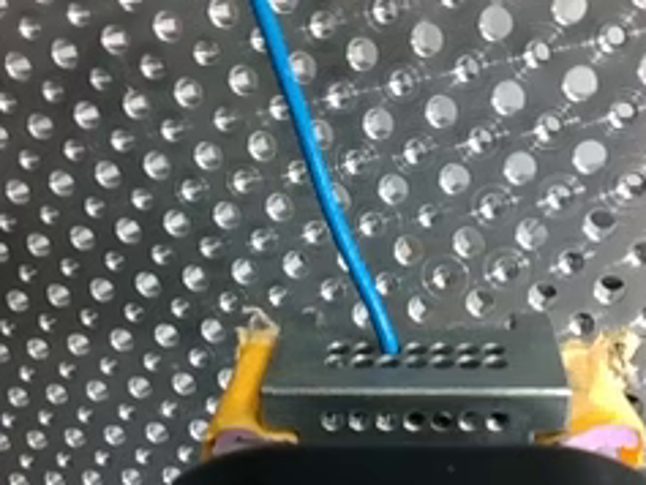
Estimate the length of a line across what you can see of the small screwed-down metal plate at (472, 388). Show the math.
Real size ≈ 4.0 cm
Edges: (262, 390), (564, 376)
Size in pixels = sqrt((564 - 262)^2 + (390 - 376)^2) = 302 px
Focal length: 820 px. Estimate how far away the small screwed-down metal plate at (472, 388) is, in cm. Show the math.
Distance = focal length * real size / size in pixels = 820 * 4.0 / 302 = 10.9 cm
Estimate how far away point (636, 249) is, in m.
0.237
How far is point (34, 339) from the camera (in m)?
0.322
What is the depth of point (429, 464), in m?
0.087
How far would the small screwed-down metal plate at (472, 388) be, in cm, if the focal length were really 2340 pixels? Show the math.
Distance = focal length * real size / size in pixels = 2340 * 4.0 / 302 = 31.0 cm
